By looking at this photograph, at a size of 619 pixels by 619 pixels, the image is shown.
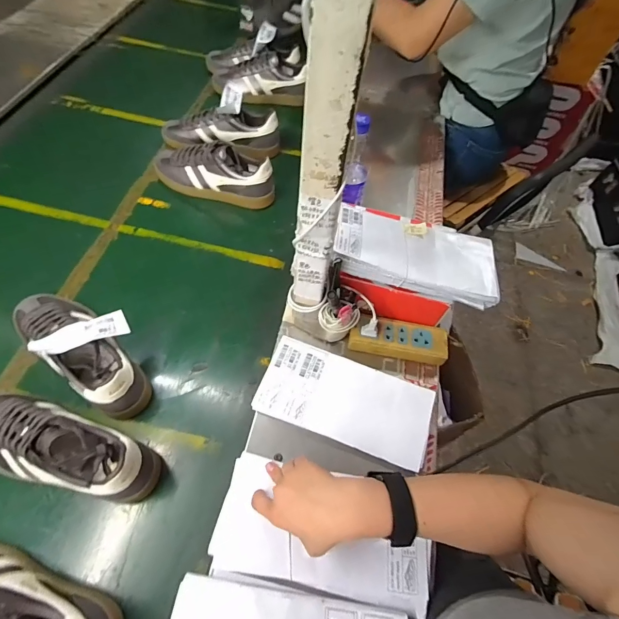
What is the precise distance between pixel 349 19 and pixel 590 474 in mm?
1528

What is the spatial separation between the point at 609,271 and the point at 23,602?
2150 mm

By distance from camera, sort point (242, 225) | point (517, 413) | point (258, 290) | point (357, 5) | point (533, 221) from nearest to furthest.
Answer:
point (357, 5)
point (258, 290)
point (242, 225)
point (517, 413)
point (533, 221)

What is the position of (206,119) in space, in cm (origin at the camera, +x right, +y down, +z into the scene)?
(-23.0, -42.3, 80.8)

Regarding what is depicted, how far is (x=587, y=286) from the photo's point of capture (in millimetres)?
1600

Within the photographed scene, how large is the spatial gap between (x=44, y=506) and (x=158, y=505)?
14.1cm

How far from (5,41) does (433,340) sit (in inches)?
52.86

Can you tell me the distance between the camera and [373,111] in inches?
47.33

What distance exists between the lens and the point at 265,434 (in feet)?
1.681

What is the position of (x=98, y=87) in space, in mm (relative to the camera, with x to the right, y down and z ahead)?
(-597, -629, 1028)

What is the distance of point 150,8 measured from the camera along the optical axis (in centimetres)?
118.6

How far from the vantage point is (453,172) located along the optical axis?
3.303 feet

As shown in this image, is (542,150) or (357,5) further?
(542,150)

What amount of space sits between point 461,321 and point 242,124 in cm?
108.1

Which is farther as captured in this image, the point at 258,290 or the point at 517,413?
the point at 517,413

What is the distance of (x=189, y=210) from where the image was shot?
806 millimetres

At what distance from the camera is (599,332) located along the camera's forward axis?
4.866 ft

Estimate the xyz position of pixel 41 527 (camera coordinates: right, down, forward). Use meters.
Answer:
(-0.340, 0.276, 0.461)

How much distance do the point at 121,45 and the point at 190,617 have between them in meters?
1.354

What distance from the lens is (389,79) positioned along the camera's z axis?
1228mm

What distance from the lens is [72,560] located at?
0.446 metres

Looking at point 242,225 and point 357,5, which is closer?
point 357,5

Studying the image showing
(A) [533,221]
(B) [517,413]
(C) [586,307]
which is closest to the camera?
(B) [517,413]
